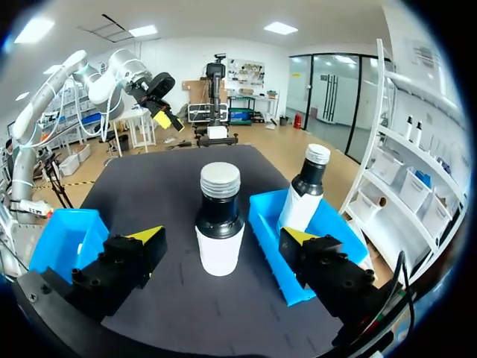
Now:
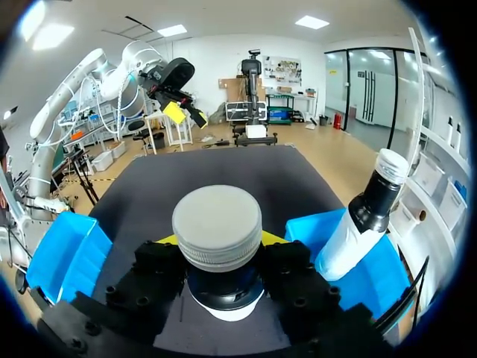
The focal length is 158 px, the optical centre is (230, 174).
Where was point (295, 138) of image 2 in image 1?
[255, 138]
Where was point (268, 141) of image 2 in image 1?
[229, 141]
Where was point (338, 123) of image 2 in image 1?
[299, 123]
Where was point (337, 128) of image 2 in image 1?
[297, 128]
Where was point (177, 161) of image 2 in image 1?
[151, 161]
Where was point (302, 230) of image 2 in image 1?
[262, 204]
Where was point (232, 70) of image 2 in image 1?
[197, 73]
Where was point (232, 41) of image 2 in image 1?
[200, 43]
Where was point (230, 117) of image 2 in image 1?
[192, 118]
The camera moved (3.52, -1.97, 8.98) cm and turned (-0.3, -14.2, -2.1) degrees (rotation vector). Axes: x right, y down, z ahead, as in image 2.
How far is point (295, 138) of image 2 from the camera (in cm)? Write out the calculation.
Match in image 1: (255, 138)
Lens distortion: too large to triangulate
Depth by eye: about 276.3 cm
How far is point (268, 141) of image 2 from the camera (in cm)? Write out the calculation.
Match in image 1: (229, 141)
Lens distortion: small
Corrected for the turn = (229, 141) rotated by (0.3, 14.2, 2.1) degrees = (270, 140)
Shift in x = 270 - 268 = 2 px, too small to triangulate
Depth by eye: about 237.5 cm
